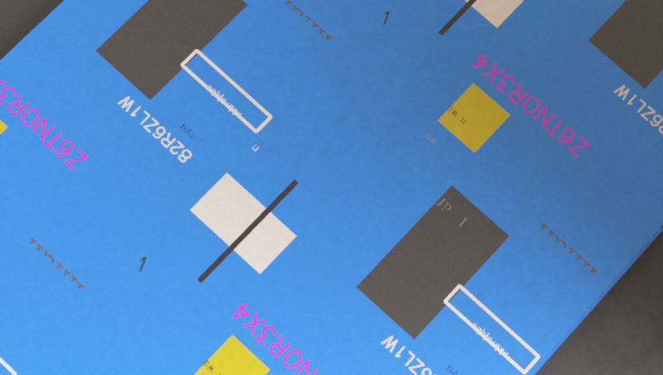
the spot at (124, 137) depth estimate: 41.9 centimetres
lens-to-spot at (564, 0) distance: 43.6 centimetres
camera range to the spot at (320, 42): 42.9 centimetres
